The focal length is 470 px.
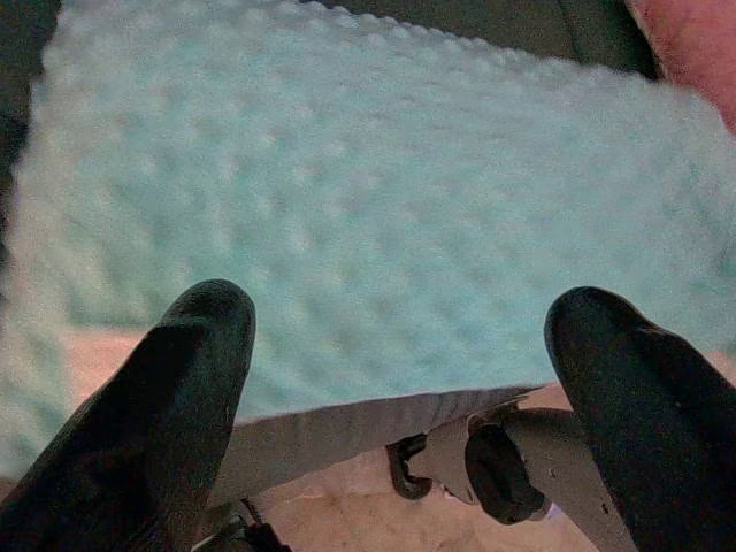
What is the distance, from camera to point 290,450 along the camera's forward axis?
278mm

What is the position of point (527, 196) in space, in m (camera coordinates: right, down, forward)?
(0.059, -0.032, 0.176)

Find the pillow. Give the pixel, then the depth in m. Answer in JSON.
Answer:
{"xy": [368, 230], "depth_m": 0.153}

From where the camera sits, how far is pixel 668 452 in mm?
64

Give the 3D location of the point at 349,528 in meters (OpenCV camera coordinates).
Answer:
(-0.039, 0.396, 0.741)

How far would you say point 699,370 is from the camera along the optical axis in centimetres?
6.8

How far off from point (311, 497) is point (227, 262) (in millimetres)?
686

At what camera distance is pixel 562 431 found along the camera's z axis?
1.199 feet

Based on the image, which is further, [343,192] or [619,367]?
[343,192]

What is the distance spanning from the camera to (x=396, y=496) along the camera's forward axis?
772 mm

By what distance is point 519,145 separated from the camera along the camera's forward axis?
7.28 inches

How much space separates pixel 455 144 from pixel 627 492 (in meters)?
0.131

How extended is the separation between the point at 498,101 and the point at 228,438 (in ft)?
0.556

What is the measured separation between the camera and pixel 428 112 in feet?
0.572

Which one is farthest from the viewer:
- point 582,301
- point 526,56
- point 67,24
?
point 526,56

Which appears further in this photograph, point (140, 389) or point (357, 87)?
point (357, 87)

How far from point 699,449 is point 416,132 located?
0.441ft

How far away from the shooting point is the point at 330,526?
28.80 inches
